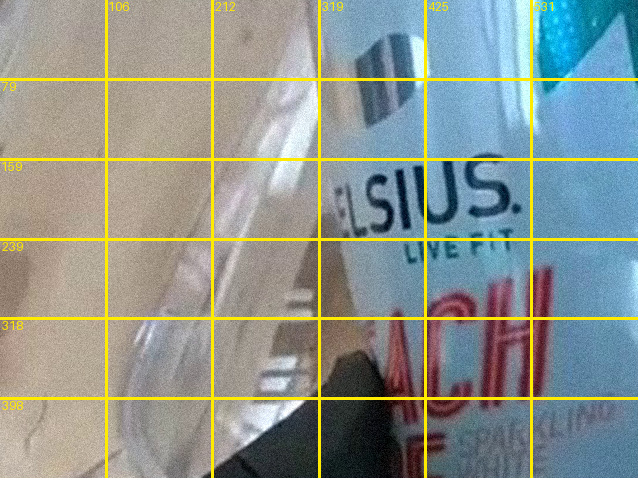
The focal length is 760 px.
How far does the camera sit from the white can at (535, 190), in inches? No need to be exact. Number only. 3
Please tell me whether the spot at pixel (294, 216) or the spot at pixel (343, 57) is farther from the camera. spot at pixel (294, 216)
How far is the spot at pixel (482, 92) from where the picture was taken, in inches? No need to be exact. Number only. 3
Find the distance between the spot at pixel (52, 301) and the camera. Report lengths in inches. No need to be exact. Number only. 8
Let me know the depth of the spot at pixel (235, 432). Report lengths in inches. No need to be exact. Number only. 8
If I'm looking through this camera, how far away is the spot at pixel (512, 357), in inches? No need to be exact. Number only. 3
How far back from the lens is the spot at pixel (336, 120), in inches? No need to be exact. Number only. 4
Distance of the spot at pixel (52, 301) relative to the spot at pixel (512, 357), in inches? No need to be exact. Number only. 6
